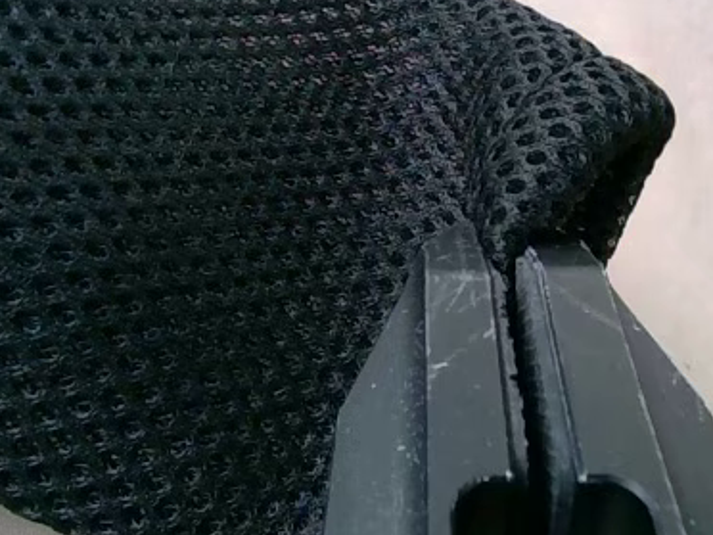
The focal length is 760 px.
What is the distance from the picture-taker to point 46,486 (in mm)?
89

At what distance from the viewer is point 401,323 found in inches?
2.72

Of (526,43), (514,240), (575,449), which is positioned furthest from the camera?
(526,43)

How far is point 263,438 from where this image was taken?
9.5 cm

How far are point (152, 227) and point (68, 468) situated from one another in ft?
0.10

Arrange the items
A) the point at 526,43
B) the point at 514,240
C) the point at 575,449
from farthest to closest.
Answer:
the point at 526,43 → the point at 514,240 → the point at 575,449

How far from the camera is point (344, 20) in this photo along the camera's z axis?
11.5 cm

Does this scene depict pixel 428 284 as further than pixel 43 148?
No

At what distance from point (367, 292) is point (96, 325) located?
3.5 centimetres

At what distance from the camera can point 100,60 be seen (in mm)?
102

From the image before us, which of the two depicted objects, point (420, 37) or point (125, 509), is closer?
point (125, 509)

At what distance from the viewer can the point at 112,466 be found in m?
0.09

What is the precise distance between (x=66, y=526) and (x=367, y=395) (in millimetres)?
50

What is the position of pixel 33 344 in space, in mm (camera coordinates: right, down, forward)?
(-36, 8, 89)

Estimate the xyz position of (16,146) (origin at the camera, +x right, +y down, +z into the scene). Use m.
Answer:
(-0.041, -0.015, 0.093)

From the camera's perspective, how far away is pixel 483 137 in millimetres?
95

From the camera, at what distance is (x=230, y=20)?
4.29 inches

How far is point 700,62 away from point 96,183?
0.617ft

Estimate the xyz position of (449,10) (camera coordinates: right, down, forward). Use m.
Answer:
(0.015, -0.040, 0.115)

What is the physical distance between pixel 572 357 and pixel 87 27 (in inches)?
3.02

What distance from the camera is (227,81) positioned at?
107mm
